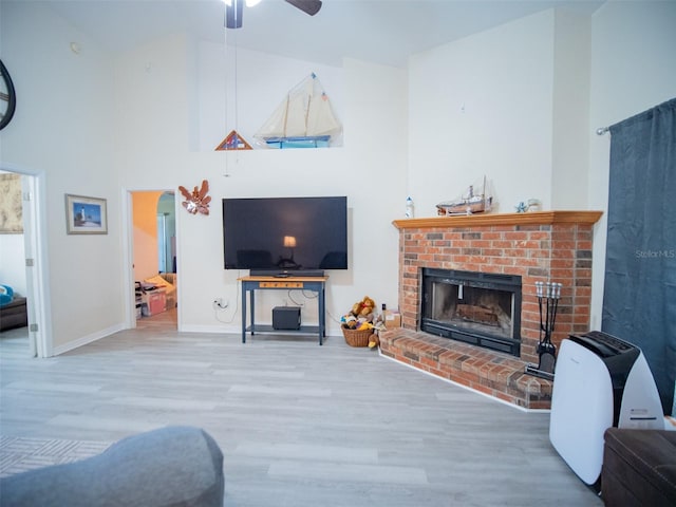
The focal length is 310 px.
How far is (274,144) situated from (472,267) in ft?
9.25

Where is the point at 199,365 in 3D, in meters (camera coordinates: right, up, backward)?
(-1.35, -1.09, -3.02)

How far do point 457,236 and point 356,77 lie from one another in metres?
2.28

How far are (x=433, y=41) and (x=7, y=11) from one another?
4.01m

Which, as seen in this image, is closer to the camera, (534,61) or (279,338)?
(534,61)

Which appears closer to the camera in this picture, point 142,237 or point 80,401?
point 80,401

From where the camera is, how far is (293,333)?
3.80m

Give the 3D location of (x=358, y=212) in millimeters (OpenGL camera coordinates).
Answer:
(254, 501, -3828)

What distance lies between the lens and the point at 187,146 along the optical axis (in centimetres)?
400

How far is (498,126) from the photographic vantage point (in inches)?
110

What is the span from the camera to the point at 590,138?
2.53 m

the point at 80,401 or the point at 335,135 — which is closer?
the point at 80,401

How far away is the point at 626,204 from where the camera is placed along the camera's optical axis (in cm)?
212

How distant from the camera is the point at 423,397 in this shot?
242 cm

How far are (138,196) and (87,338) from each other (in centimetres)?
238

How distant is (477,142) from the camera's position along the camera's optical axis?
2.93 m

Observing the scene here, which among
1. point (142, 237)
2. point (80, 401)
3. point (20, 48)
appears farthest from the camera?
point (142, 237)

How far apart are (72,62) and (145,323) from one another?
3.32 metres

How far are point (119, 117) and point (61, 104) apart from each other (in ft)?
2.40

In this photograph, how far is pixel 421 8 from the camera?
2.72m

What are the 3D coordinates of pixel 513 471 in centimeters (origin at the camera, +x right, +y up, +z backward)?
(94, -116, -166)

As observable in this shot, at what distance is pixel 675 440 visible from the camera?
1348mm

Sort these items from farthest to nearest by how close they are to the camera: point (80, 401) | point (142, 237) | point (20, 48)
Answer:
1. point (142, 237)
2. point (20, 48)
3. point (80, 401)
